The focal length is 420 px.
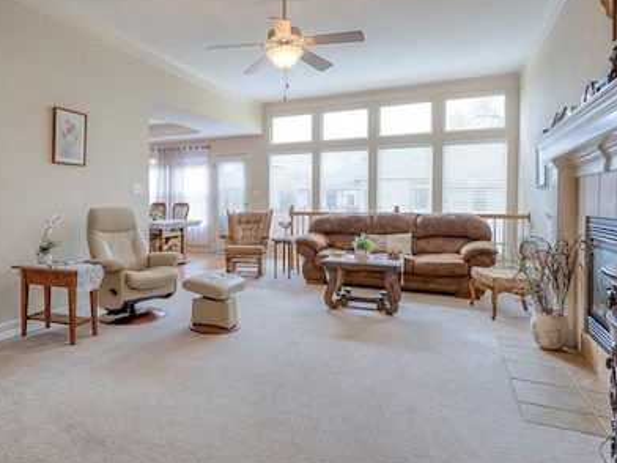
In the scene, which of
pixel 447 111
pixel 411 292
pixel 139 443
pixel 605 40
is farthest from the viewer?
pixel 447 111

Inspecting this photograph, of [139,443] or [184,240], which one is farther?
[184,240]

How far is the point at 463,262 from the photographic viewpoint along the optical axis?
5.35m

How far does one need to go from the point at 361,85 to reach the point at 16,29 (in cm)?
506

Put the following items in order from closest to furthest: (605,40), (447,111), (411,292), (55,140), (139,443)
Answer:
1. (139,443)
2. (605,40)
3. (55,140)
4. (411,292)
5. (447,111)

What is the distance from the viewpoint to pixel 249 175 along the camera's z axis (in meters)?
8.28

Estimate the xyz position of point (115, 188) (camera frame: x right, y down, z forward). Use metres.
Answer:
(-2.21, -0.49, 4.50)

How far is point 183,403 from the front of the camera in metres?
2.33

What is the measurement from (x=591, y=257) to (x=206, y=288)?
2.88 m

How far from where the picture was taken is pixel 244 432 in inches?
82.8

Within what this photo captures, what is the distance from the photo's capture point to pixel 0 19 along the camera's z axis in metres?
3.04

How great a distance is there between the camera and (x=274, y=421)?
2.23 metres

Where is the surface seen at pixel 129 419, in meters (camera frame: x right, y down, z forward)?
(-0.93, 0.96, 2.12)

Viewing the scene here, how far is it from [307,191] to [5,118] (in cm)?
545

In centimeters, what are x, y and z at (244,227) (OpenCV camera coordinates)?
(-104, -7, 654)

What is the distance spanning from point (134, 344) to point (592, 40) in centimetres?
399

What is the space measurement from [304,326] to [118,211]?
2164mm

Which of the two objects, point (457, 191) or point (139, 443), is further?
point (457, 191)

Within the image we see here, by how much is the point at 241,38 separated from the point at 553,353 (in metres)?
4.10

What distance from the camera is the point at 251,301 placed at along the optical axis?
15.6ft

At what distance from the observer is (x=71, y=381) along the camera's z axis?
2.48 metres

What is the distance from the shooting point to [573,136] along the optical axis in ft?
10.2

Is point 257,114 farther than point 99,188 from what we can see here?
Yes
